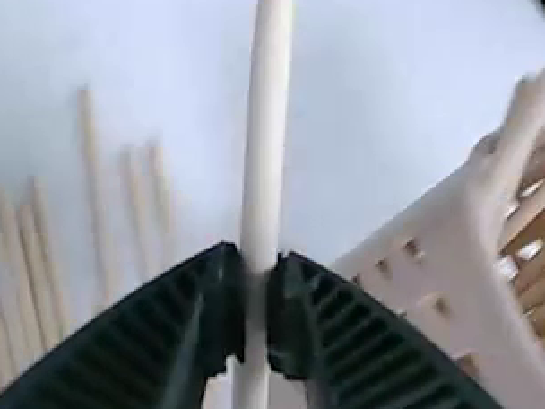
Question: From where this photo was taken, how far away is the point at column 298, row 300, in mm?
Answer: 121 millimetres or so.

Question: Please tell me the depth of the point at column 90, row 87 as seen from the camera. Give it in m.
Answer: Somewhere near 0.32 metres.

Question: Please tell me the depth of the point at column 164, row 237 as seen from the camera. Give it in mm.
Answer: It's 312 millimetres away.

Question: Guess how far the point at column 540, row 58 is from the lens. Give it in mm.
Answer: I'd say 423 millimetres.

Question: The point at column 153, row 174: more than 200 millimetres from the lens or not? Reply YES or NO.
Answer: YES

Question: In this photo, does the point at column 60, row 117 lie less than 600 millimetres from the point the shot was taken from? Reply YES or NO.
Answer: YES

